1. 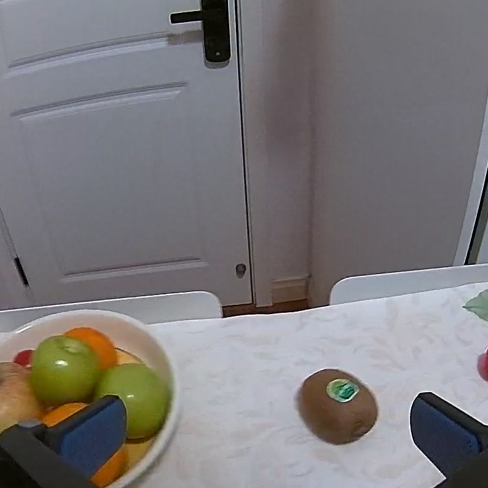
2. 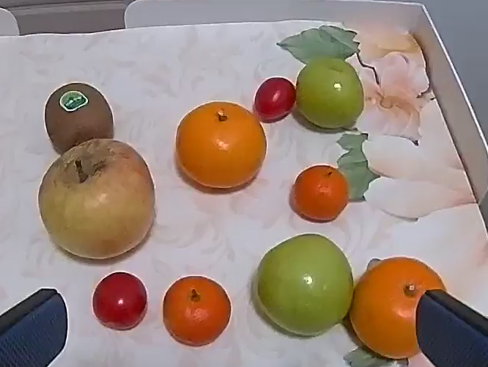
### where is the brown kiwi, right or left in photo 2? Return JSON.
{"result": "left"}

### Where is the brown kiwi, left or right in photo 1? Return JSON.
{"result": "right"}

